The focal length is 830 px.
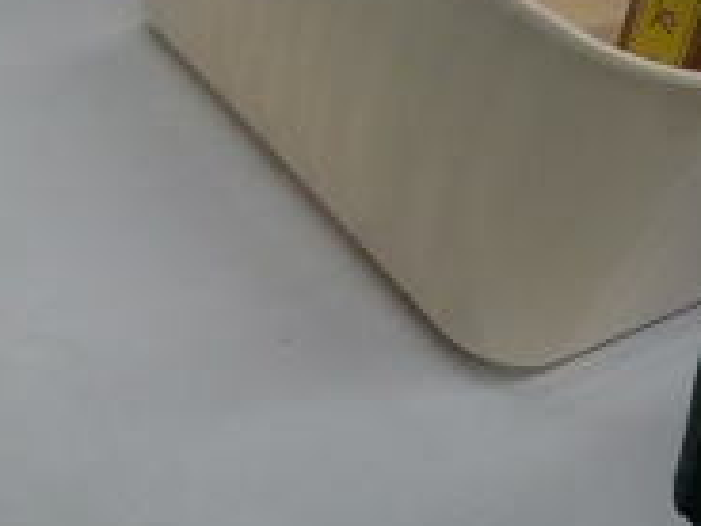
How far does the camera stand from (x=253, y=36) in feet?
1.23

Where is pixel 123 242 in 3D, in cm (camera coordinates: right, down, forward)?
(-9.5, -0.9, 33.9)

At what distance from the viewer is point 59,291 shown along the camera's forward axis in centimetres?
30.9

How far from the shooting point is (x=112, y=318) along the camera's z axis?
0.30 meters

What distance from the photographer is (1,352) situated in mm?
277

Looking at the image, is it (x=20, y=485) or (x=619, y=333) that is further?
(x=619, y=333)

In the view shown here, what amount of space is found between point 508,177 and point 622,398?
10.6 cm

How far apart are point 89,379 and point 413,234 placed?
13.3 cm

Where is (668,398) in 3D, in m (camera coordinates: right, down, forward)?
(0.119, 0.052, 0.334)

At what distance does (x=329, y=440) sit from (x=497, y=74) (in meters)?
0.13

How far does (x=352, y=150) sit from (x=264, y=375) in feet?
0.33

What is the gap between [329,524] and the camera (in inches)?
10.24

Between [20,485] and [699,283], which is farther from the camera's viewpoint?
[699,283]

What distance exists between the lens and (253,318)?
319 mm

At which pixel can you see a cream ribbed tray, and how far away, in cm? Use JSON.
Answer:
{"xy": [481, 139], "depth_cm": 28.2}

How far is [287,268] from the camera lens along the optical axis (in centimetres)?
34.4

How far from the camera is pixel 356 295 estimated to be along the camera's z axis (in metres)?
0.34
